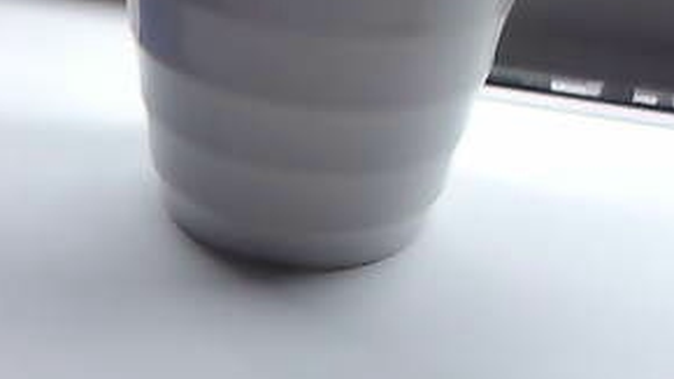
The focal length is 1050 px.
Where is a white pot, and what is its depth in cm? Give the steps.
Position in the image: (310, 77)
Edges: (135, 34), (480, 83)
Size in the image = sqrt((480 - 135)**2 + (83 - 34)**2) = 348 px
True size ~ 12.5 cm
Depth = focal length * true size / size in the image = 1050 * 12.5 / 348 = 37.7 cm
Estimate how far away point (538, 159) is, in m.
0.51
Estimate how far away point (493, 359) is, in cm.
36.8
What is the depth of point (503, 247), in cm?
43.3
